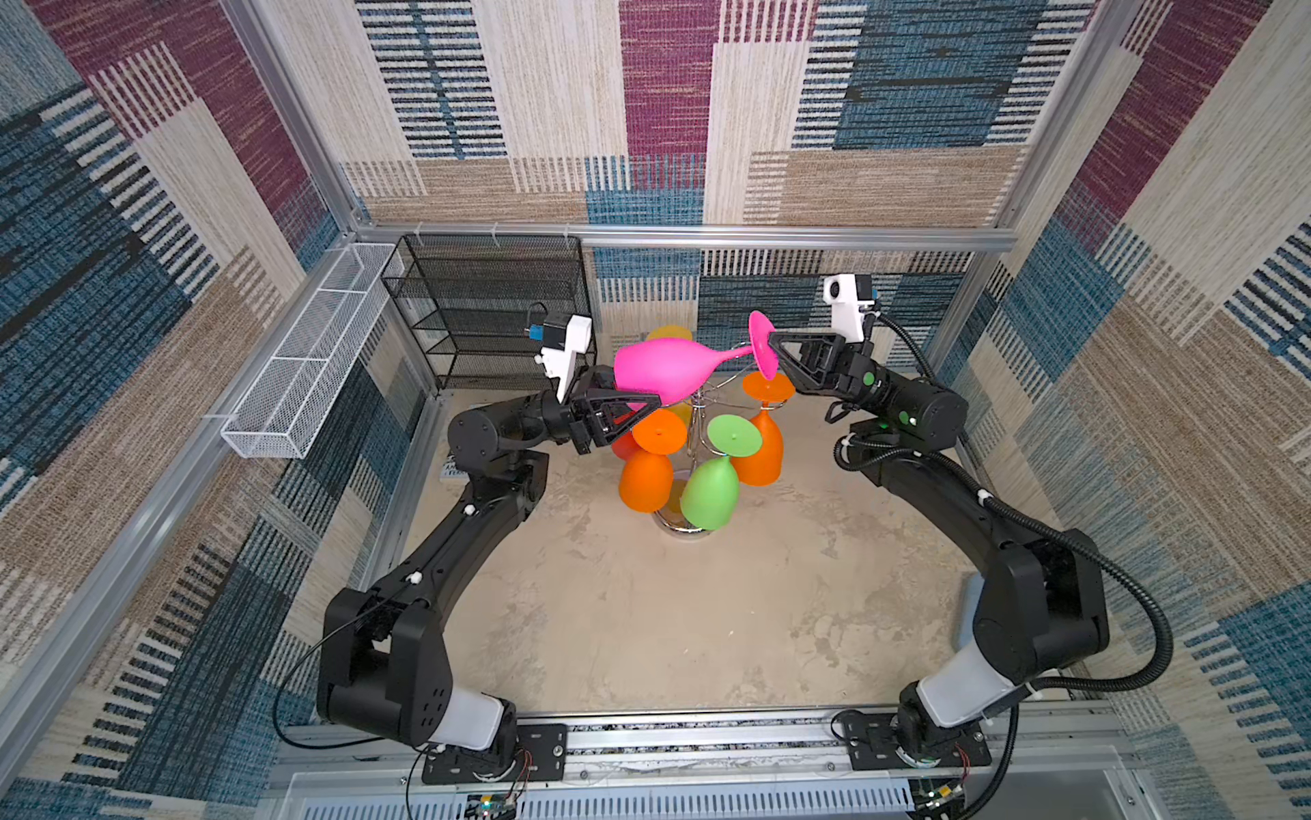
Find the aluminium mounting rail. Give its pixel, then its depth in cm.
(625, 766), 74.1 cm
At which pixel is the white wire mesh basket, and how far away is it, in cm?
(280, 416), 71.3 cm
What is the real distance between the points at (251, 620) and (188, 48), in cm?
73.4
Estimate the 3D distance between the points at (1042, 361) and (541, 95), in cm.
94.2
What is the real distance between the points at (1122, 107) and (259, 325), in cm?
127.3
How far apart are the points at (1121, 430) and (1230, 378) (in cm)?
16.0
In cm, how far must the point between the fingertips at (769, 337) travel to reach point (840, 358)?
8.3
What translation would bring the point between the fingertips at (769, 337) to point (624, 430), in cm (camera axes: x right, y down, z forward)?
-16.2, 10.4, -0.8
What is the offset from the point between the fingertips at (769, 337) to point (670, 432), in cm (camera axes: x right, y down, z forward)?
-10.9, 10.8, 11.9
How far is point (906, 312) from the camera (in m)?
1.155
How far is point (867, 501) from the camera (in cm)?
101.8
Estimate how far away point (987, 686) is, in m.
0.542
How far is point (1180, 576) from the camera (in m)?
0.670
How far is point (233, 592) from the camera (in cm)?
69.1
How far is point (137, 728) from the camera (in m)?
0.556
